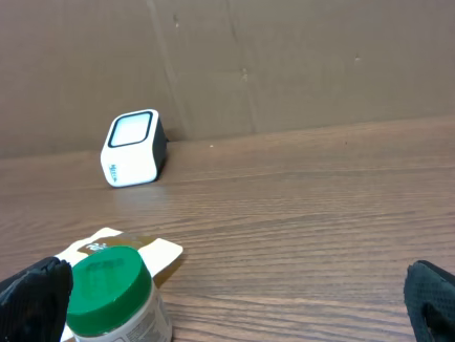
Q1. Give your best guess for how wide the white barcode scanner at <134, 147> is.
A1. approximately 11.5 centimetres

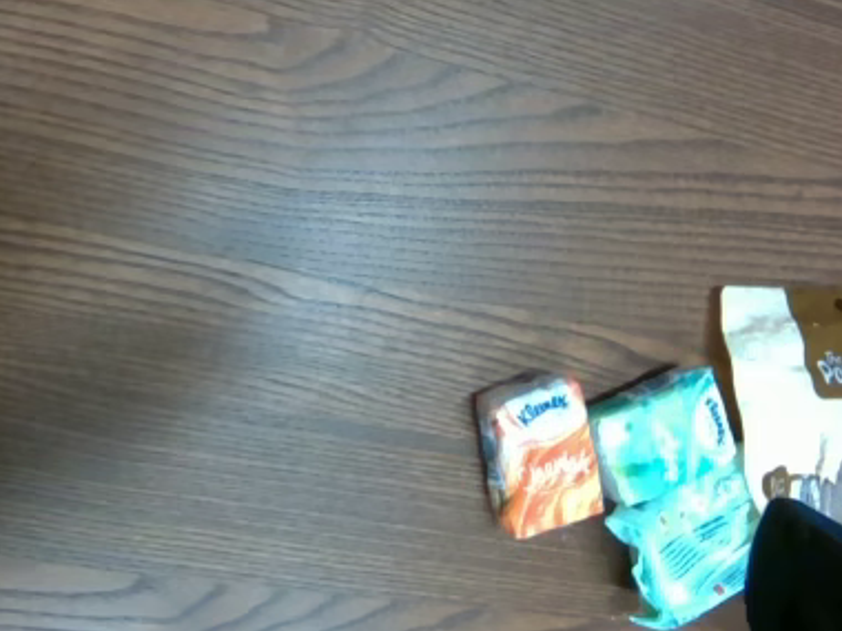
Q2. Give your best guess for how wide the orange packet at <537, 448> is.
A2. approximately 5.5 centimetres

